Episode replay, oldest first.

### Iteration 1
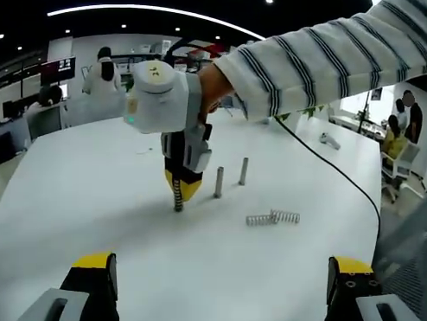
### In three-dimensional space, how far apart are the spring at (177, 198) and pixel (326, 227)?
0.26 m

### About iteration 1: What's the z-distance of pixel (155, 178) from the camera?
0.38 m


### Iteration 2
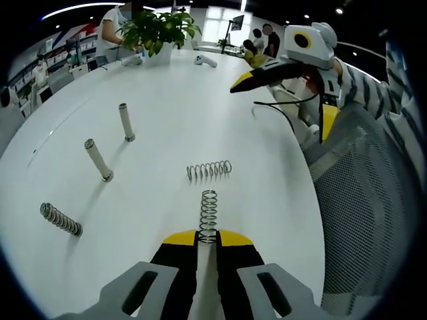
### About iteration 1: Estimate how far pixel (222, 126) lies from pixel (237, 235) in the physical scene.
0.65 m

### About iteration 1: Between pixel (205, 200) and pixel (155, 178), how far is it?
0.13 m

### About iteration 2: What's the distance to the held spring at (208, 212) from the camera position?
0.14 m

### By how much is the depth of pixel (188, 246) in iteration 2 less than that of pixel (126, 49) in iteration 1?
4.54 m

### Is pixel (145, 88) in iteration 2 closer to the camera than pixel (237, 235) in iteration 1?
no

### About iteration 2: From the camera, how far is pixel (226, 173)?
0.18 m

